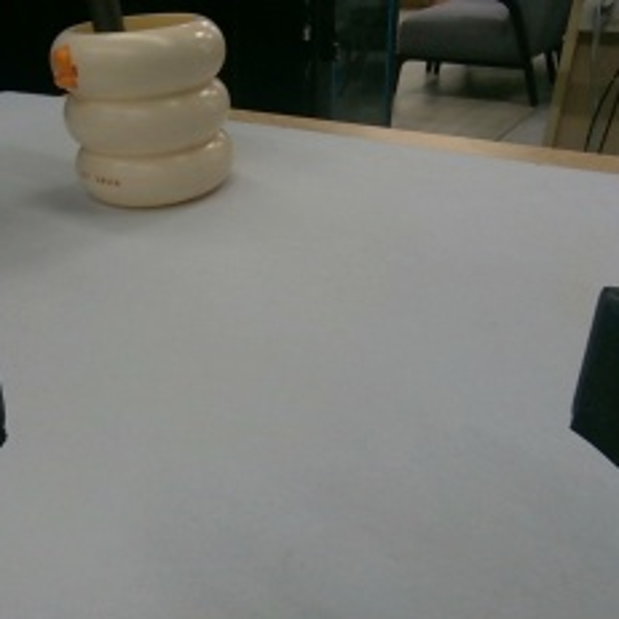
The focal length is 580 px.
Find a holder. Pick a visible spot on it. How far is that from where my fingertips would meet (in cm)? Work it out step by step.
Where the fingertips would meet: pixel (291, 355), depth ≈ 11.2 cm
Holder: pixel (148, 113), depth ≈ 32.6 cm
Ahead = object depth − fingertip depth = 32.6 − 11.2 = 21.4 cm
Right of the fingertips ≈ -6.3 cm
Down from the fingertips ≈ -12.2 cm
Straight-line distance = √(ahead² + right² + down²) = √(21.4² + (-6.3)² + (-12.2)²) = 25.4 cm
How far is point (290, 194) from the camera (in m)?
0.37
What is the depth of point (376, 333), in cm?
23.7
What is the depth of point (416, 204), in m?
0.34
